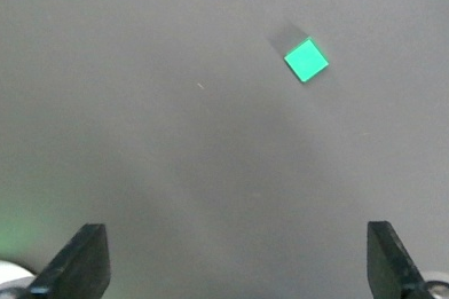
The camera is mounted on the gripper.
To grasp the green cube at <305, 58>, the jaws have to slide right.
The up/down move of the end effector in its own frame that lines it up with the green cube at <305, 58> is 6.0cm up.
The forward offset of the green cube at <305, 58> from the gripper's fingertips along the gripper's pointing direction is 37.3cm.
